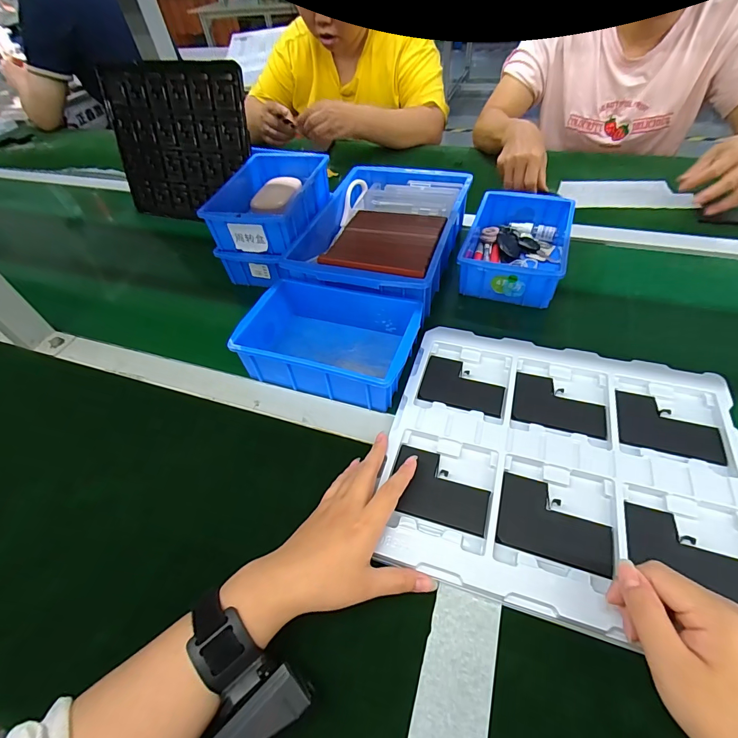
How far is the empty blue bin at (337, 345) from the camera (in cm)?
47.8
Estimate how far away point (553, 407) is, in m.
0.410
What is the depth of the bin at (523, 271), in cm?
57.6
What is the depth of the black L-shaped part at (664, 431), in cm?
38.5
